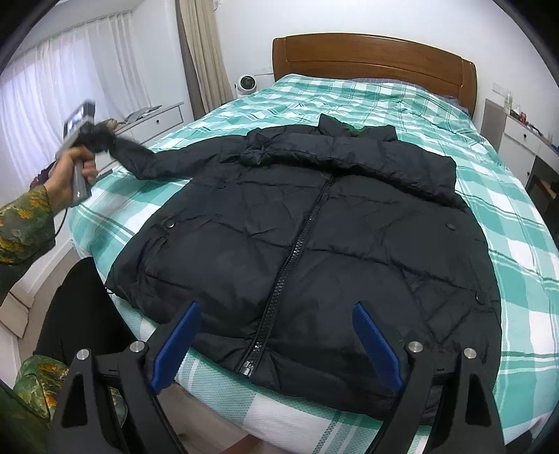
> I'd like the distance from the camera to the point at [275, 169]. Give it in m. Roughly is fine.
About 0.35 m.
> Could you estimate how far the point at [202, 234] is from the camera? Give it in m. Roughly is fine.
About 0.23 m.
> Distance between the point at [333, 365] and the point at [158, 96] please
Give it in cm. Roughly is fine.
About 275 cm.
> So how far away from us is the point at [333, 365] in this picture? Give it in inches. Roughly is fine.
About 6 in.
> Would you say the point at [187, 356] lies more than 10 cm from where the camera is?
Yes.
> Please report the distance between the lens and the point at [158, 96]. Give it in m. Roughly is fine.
About 1.76 m.
